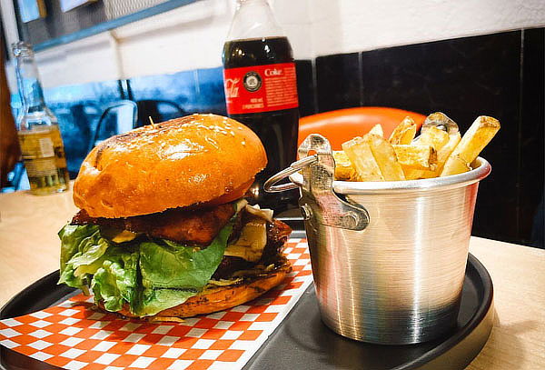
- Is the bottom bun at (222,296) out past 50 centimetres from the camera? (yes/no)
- no
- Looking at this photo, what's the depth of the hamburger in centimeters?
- I'd say 37.5 centimetres.
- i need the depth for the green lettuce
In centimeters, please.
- I'd say 37.2 centimetres.
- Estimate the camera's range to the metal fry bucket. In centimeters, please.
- Maybe 29.3 centimetres.
